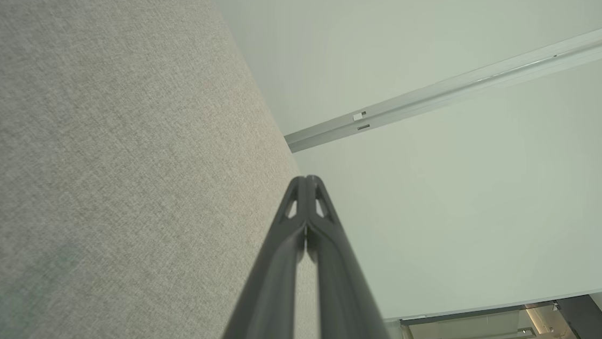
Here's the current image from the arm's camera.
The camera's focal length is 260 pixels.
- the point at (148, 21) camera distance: 21.2 cm
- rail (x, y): (437, 93)
